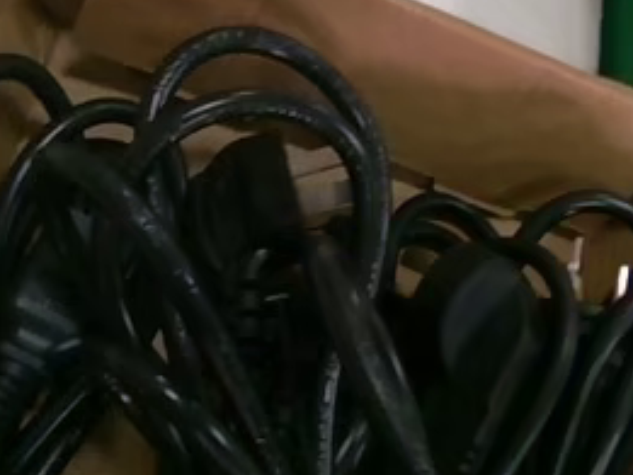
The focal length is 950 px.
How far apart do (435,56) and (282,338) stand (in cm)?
8.5

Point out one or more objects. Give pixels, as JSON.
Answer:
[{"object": "cords", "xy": [304, 362]}]

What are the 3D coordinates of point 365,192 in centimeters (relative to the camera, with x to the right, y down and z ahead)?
(1.1, -1.1, 22.8)

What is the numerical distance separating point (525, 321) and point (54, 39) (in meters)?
0.146

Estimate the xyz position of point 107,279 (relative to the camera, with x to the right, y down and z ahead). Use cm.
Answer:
(-4.7, 0.9, 21.5)

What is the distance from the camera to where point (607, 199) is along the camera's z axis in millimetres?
268

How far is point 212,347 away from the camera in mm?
207

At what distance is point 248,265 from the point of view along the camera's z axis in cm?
23.8

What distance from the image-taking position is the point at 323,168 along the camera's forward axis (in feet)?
0.818

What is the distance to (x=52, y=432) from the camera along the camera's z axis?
8.69 inches

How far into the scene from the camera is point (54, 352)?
224mm

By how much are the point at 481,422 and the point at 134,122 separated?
107 millimetres

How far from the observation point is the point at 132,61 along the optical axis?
259 millimetres

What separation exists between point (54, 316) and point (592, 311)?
0.135 meters

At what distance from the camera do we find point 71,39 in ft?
0.844
